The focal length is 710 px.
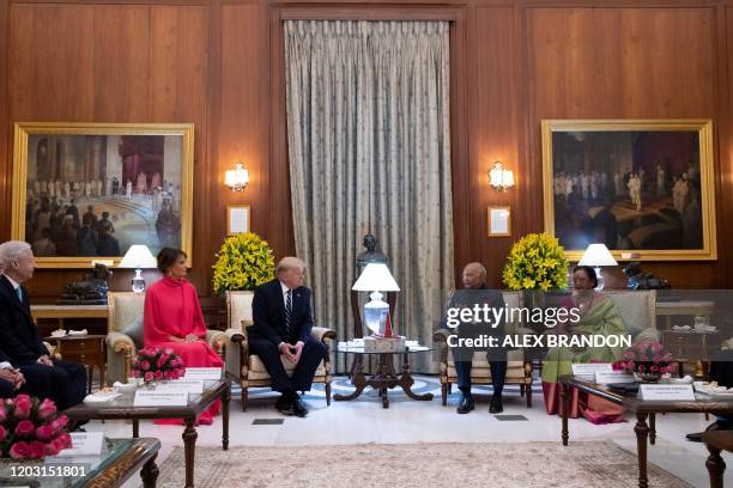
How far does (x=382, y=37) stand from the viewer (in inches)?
348

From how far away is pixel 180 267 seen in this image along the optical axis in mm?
6012

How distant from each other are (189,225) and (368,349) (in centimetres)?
306

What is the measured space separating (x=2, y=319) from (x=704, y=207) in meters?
7.75

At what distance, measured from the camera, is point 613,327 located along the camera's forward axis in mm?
5938

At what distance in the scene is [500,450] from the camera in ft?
15.3

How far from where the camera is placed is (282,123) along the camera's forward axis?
8656 millimetres

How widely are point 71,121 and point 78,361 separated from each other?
3240mm

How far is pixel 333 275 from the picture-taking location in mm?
8609

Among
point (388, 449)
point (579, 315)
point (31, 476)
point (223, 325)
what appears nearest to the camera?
point (31, 476)

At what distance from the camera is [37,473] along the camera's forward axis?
229 cm

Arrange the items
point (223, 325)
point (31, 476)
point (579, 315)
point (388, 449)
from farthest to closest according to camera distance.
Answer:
1. point (223, 325)
2. point (579, 315)
3. point (388, 449)
4. point (31, 476)

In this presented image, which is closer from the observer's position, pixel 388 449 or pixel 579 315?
pixel 388 449

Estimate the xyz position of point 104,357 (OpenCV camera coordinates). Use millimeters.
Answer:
(-2528, 1093, 6871)

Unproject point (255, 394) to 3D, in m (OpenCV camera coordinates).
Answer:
(-1.13, 1.53, 7.24)

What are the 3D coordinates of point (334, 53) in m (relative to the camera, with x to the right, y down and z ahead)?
(-0.39, -2.35, 8.74)

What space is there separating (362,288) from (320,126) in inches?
109

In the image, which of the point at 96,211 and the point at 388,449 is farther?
the point at 96,211

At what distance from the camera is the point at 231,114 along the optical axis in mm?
8594

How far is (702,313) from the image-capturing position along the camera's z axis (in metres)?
7.73

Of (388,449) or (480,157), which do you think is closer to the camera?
(388,449)

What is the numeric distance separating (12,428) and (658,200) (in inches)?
320

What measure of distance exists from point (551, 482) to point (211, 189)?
19.0 ft
